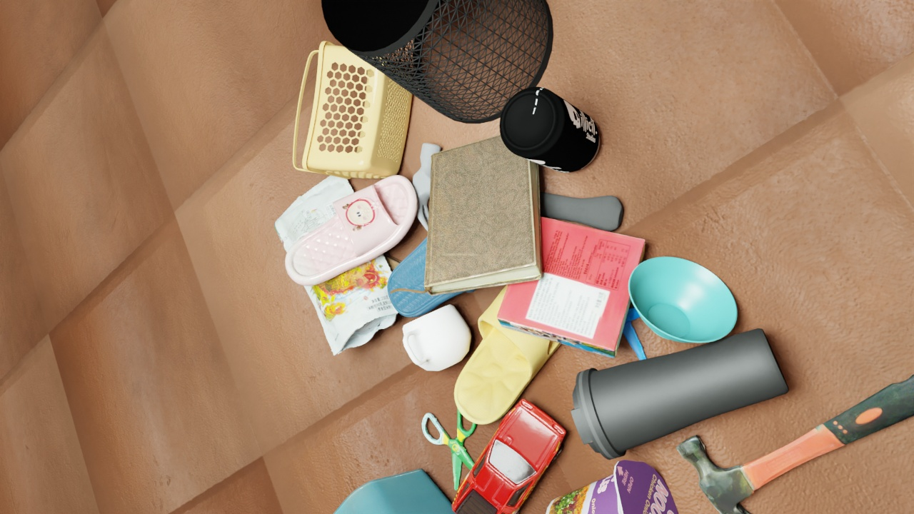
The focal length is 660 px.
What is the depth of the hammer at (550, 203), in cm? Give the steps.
Edges: (414, 173), (613, 230)
Actual size parallel to the image plane ≈ 27.9 cm
Apparent size = √((613 − 414)² + (230 − 173)²) = 207 px
Depth = focal length × actual size / apparent size = 660 × 27.9 / 207 = 89.0 cm
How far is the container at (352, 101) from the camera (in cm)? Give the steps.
Edges: (341, 45), (341, 177)
Actual size parallel to the image plane ≈ 19.5 cm
Apparent size = 177 − 45 = 132 px
Depth = focal length × actual size / apparent size = 660 × 19.5 / 132 = 97.5 cm
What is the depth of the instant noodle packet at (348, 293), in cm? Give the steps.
Edges: (306, 191), (373, 337)
Actual size parallel to the image plane ≈ 24.2 cm
Apparent size = √((373 − 306)² + (337 − 191)²) = 161 px
Depth = focal length × actual size / apparent size = 660 × 24.2 / 161 = 99.2 cm
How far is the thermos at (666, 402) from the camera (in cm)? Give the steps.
Edges: (575, 424), (772, 348)
Actual size parallel to the image plane ≈ 23.7 cm
Apparent size = √((772 − 575)² + (424 − 348)²) = 211 px
Depth = focal length × actual size / apparent size = 660 × 23.7 / 211 = 74.1 cm
